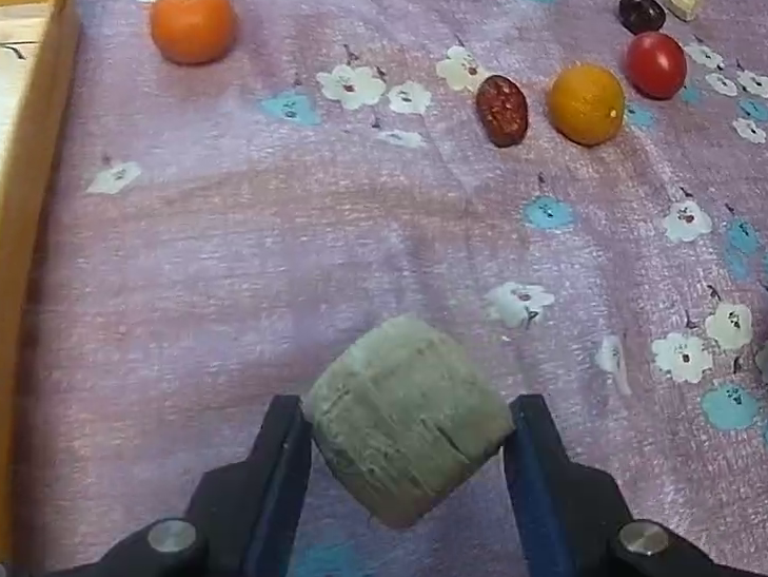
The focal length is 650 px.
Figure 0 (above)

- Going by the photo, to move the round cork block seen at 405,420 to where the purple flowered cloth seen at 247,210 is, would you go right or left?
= left
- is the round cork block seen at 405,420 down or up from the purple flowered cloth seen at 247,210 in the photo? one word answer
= down
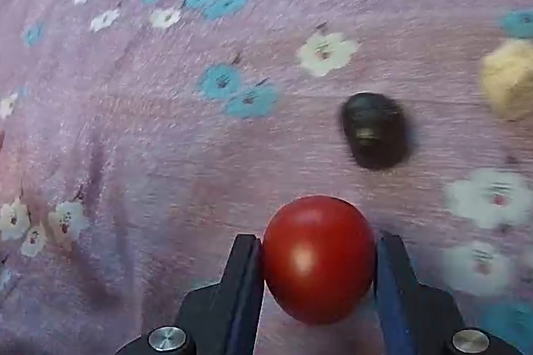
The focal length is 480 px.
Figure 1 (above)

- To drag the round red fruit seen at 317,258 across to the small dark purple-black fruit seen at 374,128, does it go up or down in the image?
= up
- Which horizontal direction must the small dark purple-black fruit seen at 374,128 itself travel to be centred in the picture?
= left
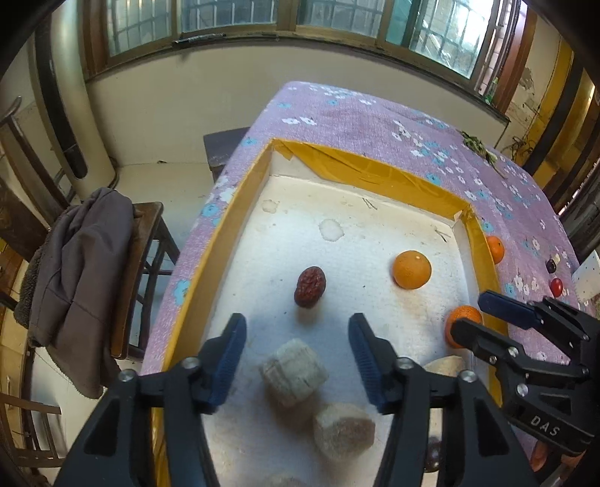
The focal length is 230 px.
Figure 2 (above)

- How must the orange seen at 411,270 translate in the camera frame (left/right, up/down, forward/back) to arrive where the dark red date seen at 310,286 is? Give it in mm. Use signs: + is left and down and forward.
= 78, 9, -10
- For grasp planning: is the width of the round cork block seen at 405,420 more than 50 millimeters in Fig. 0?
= No.
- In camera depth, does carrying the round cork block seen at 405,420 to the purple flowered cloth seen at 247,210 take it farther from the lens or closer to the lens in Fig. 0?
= farther
